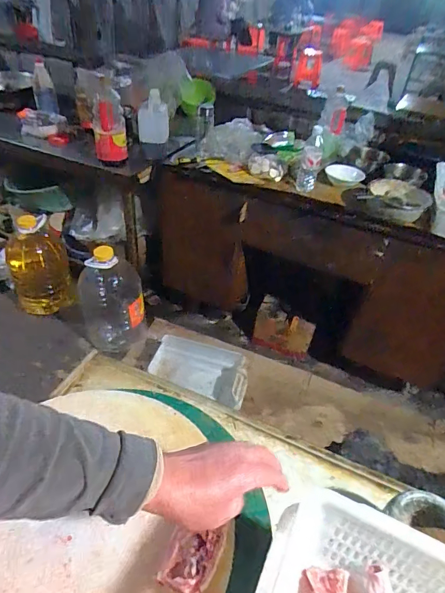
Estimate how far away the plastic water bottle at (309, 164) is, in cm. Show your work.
Edge pixels: (319, 127), (306, 193)
Real span ~ 27.8 cm
Apparent span = sqrt((319 - 306)**2 + (193 - 127)**2) = 67 px
Focal length ~ 400 px
Depth = focal length * real span / apparent span = 400 * 27.8 / 67 = 166.0 cm
